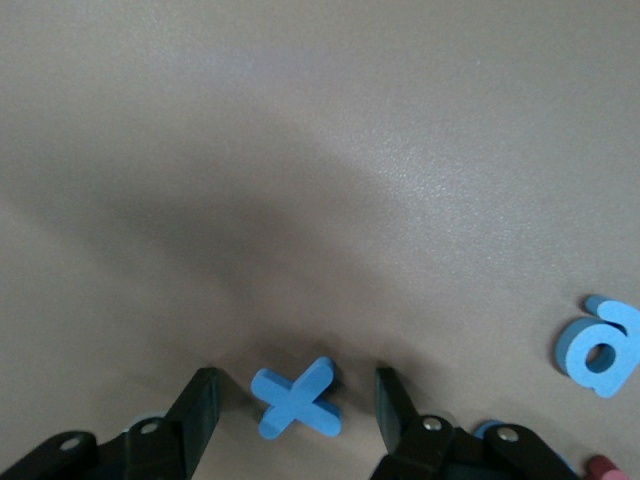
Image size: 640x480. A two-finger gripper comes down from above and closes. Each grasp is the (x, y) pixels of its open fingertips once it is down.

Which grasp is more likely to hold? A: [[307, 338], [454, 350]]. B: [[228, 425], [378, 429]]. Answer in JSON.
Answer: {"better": "B", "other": "slips"}

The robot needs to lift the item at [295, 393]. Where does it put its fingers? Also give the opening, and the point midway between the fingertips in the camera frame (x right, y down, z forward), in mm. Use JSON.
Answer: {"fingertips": [[231, 402], [367, 386]], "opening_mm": 52, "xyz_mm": [-9, 58, 146]}

